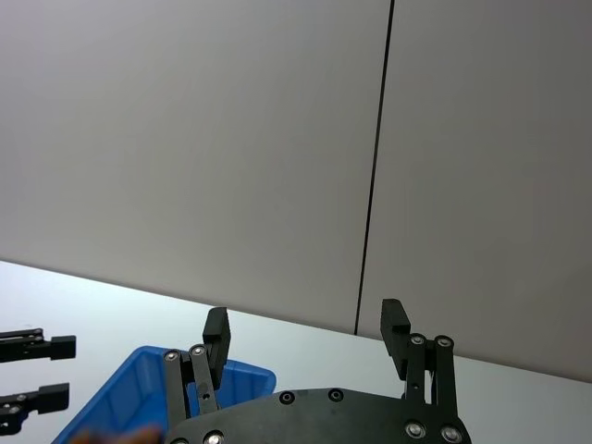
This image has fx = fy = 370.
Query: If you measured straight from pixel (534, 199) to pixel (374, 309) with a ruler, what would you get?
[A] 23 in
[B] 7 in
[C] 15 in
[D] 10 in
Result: D
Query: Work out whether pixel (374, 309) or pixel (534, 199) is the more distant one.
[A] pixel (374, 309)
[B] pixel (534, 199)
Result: A
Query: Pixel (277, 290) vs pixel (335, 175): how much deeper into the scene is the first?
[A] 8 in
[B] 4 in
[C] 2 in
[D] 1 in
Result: B
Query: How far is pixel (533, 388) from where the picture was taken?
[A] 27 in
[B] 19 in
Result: B
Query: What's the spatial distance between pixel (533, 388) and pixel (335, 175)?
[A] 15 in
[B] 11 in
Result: A
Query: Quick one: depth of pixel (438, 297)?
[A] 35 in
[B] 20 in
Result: B
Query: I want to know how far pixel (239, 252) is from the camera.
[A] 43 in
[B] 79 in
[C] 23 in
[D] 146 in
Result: C
